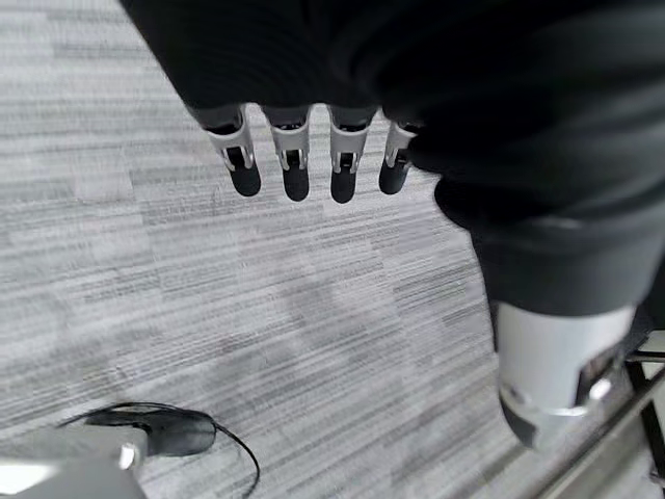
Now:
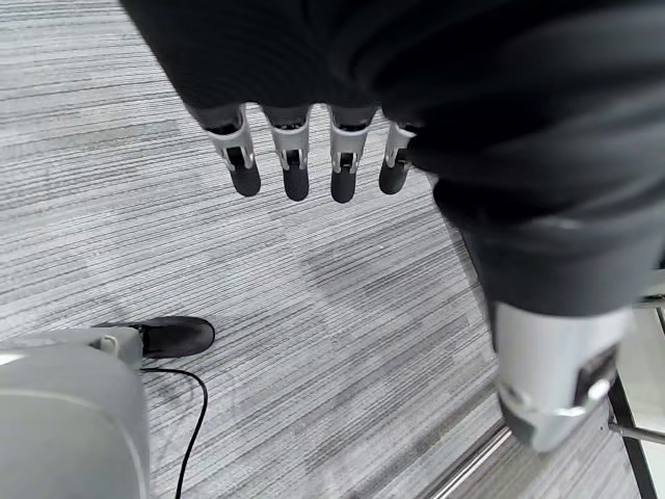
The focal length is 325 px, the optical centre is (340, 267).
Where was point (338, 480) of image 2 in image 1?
[418, 496]
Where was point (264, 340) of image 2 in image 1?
[364, 356]
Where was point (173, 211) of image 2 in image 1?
[302, 236]
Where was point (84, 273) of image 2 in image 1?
[234, 282]
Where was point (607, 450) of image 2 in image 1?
out of view
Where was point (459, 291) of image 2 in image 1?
hidden
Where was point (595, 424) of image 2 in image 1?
[639, 474]
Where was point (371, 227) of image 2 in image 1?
[453, 264]
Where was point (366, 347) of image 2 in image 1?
[445, 373]
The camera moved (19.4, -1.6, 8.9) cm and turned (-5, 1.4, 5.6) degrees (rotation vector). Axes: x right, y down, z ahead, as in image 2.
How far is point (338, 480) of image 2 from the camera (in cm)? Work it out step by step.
Match in image 1: (418, 496)
Lens distortion: small
With the camera's turn undone = (418, 496) rotated by (5, -1.4, -5.6) degrees = (425, 447)
Shift in x = 425 − 338 = 87 px
Pixels from centre = 425 − 340 = 85 px
Depth = (focal length × move right − pixels from centre × move ahead) / shift = (325 × 19.4 − 85 × 8.9) / 87 = (6305 − 756.5) / 87 = 5548.5 / 87 = 63.8 cm
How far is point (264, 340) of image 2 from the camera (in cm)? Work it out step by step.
Match in image 1: (364, 356)
Lens distortion: small
With the camera's turn undone = (364, 356) rotated by (5, -1.4, -5.6) degrees = (363, 324)
Shift in x = 363 − 264 = 99 px
Pixels from centre = 363 − 340 = 23 px
Depth = (focal length × move right − pixels from centre × move ahead) / shift = (325 × 19.4 − 23 × 8.9) / 99 = (6305 − 204.7) / 99 = 6100.3 / 99 = 61.6 cm
